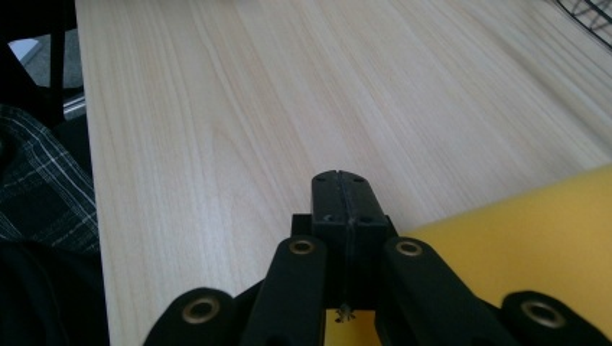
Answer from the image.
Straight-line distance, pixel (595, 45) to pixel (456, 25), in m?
Best guess: 0.063 meters.
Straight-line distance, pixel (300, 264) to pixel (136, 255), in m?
Best guess: 0.113 meters.
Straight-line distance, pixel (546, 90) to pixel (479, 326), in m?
Best guess: 0.142 meters.
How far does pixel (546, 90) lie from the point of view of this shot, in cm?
I'd say 14.4 centimeters.
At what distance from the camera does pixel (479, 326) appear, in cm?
The camera is 4.8 centimeters from pixel (479, 326).
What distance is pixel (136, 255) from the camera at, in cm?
Estimated at 14.6 centimeters.
